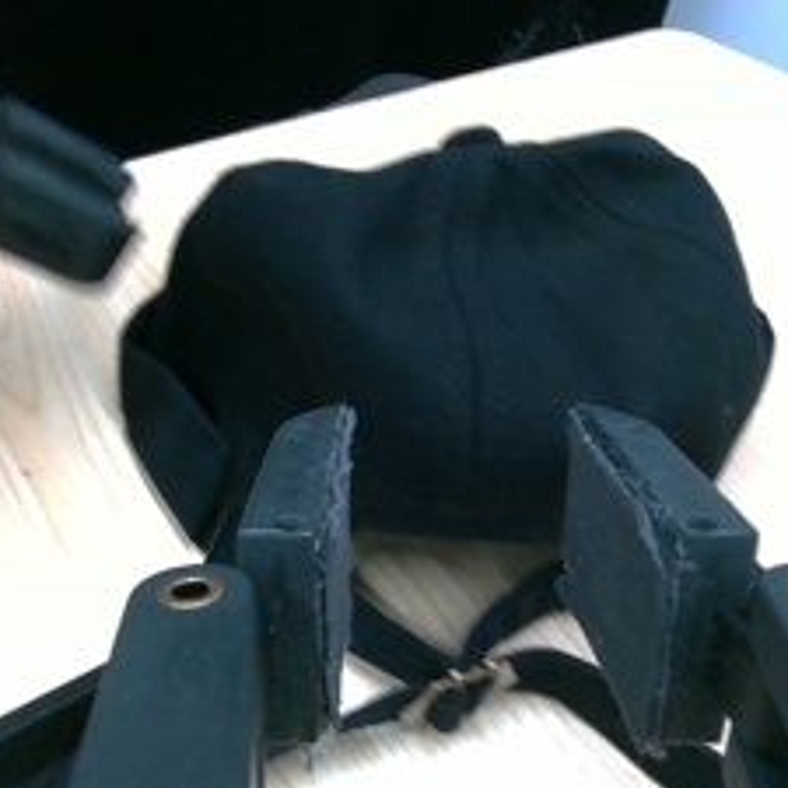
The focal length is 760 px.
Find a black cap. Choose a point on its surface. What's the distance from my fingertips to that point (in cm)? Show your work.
Where the fingertips would meet: at (454, 464), depth ≈ 11.2 cm
Black cap: at (474, 288), depth ≈ 17.0 cm
Forward = object depth - fingertip depth = 17.0 - 11.2 = 5.8 cm
Right of the fingertips ≈ 0.9 cm
Down from the fingertips ≈ -3.6 cm
Distance = √(forward² + right² + down²) = √(5.8² + 0.9² + (-3.6)²) = 6.9 cm
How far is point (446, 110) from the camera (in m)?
0.414
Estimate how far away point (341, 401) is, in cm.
16.6
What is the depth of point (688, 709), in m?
0.076
